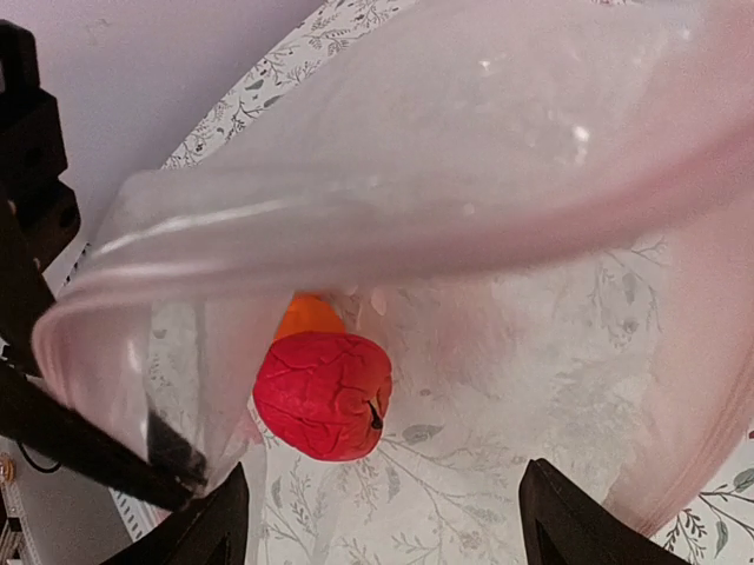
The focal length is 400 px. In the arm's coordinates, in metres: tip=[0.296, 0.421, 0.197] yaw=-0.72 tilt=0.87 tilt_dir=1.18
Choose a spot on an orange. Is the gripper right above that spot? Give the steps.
Orange: at (309, 316)
Spot straight below the gripper: (481, 444)
Gap right in the picture ≈ -0.090 m
Gap up in the picture ≈ 0.085 m
Picture right, in the arm's axes = (cos(yaw), sin(yaw)) = (cos(-0.72), sin(-0.72)) = (0.752, -0.659)
Picture up, in the arm's axes = (-sin(yaw), cos(yaw)) = (0.659, 0.752)
Move = gap right × picture right + gap up × picture up = -0.090 × (0.752, -0.659) + 0.085 × (0.659, 0.752) = (-0.012, 0.123) m
Goal = tip + move = (0.296, 0.421) + (-0.012, 0.123) = (0.284, 0.544) m
Length of the move = √((-0.012)² + 0.123²) = 0.124 m
Lined up (within 0.02 m)? 0.124 ≥ 0.02, so no
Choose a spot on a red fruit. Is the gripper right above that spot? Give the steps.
Red fruit: at (321, 394)
Spot straight below the gripper: (481, 444)
Gap right in the picture ≈ -0.047 m
Gap up in the picture ≈ 0.029 m
Picture right, in the arm's axes = (cos(yaw), sin(yaw)) = (cos(-0.72), sin(-0.72)) = (0.752, -0.659)
Picture up, in the arm's axes = (-sin(yaw), cos(yaw)) = (0.659, 0.752)
Move = gap right × picture right + gap up × picture up = -0.047 × (0.752, -0.659) + 0.029 × (0.659, 0.752) = (-0.016, 0.053) m
Goal = tip + move = (0.296, 0.421) + (-0.016, 0.053) = (0.280, 0.474) m
Length of the move = √((-0.016)² + 0.053²) = 0.055 m
Lined up (within 0.02 m)? 0.055 ≥ 0.02, so no
